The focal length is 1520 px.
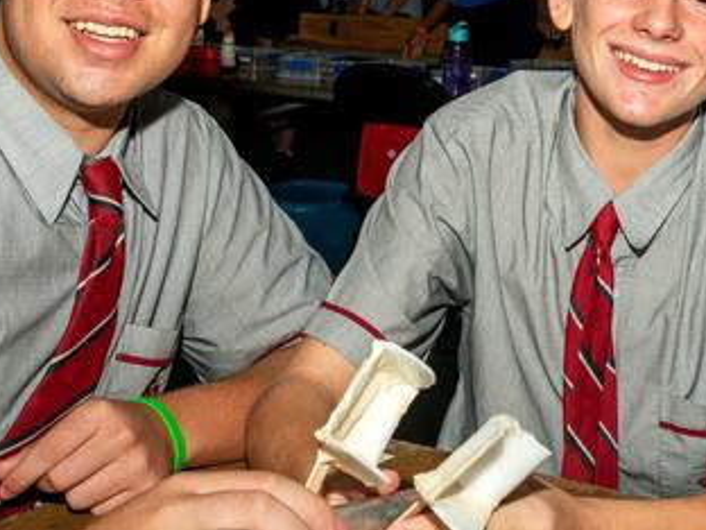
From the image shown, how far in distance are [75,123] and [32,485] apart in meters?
0.38

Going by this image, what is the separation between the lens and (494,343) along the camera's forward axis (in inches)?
72.7

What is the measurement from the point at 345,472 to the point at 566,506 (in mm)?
167

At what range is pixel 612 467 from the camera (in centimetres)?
172

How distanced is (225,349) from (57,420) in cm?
27

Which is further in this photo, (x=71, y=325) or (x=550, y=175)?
(x=550, y=175)

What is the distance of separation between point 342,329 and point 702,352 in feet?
1.37

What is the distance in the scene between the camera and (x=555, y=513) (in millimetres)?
1124

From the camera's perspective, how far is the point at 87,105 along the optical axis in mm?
1515

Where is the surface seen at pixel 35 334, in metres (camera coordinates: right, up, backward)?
(-0.32, -0.07, -1.50)

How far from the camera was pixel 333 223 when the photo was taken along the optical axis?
4.05 meters

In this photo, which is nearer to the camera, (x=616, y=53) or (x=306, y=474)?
(x=306, y=474)

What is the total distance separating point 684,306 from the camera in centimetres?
175

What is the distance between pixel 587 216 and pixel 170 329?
1.64 feet

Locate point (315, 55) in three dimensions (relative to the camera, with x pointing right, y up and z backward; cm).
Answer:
(-14, 76, -552)

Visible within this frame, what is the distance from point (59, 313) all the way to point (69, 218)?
96mm

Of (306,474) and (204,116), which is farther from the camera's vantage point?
(204,116)

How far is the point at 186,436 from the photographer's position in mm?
1541

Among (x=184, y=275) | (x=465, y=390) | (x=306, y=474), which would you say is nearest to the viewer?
(x=306, y=474)

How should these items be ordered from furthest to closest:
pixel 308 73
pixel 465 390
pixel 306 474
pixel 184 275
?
1. pixel 308 73
2. pixel 465 390
3. pixel 184 275
4. pixel 306 474

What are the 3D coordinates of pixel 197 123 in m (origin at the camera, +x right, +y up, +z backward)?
(-0.18, 0.17, -1.77)

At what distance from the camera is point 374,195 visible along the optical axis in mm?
3621

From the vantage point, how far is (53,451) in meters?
1.39
